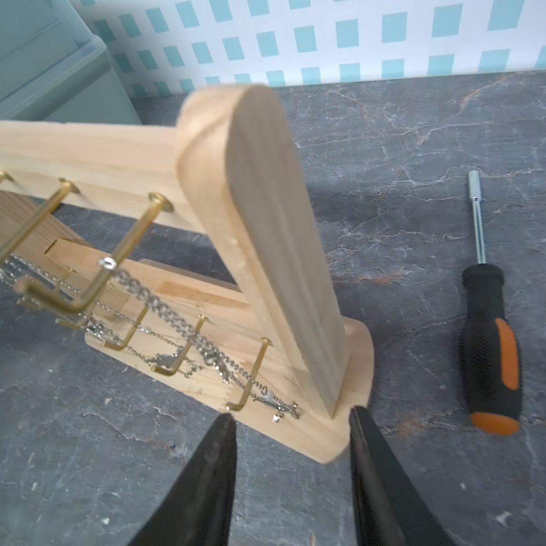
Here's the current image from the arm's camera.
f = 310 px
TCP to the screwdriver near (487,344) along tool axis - 7.8 cm
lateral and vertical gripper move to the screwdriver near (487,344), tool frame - right: 11.3 cm / down: 3.0 cm
